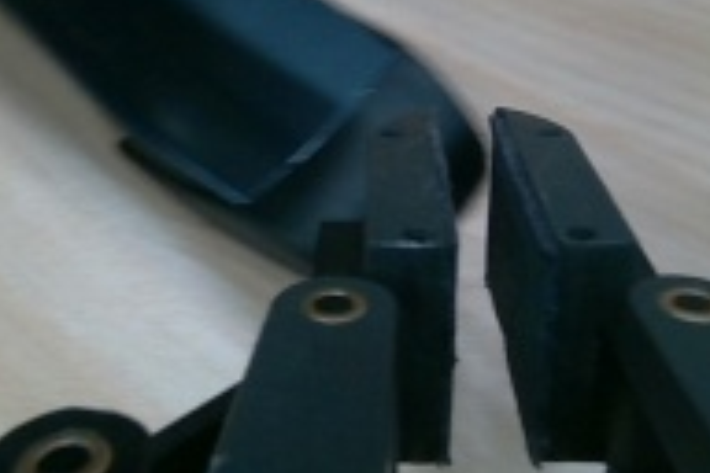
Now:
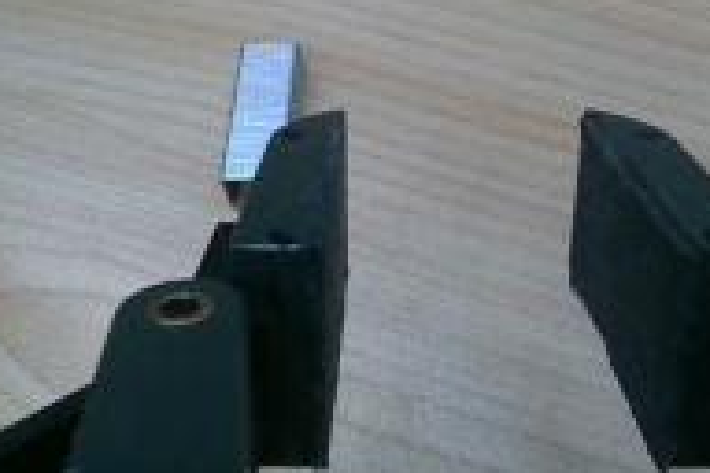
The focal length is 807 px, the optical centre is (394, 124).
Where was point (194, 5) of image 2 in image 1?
out of view
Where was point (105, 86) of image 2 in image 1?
[688, 136]
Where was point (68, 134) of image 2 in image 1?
[653, 189]
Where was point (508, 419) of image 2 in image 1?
out of view
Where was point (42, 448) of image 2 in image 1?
on the gripper
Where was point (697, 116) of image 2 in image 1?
out of view
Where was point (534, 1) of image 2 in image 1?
out of view
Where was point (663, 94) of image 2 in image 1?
out of view
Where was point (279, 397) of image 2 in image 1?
on the gripper
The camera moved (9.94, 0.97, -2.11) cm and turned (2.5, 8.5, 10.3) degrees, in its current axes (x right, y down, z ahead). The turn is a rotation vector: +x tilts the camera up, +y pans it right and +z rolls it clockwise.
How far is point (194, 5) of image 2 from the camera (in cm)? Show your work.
Match in image 1: out of view, so can't triangulate
Depth ~ 19.6 cm
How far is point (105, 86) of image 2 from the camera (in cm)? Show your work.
Match in image 1: (688, 136)
Lens distortion: small
With the camera's turn undone = (688, 136) rotated by (-2.5, -8.5, -10.3) degrees = (560, 130)
Disparity in x = 560 - 105 = 455 px
Pixels from centre = 560 - 394 = 166 px
Depth = (focal length * move right - pixels from centre * move ahead) / disparity = (807 * 9.94 - 166 * (-2.11)) / 455 = (8021.58 - (-350.26)) / 455 = 8371.84 / 455 = 18.4 cm
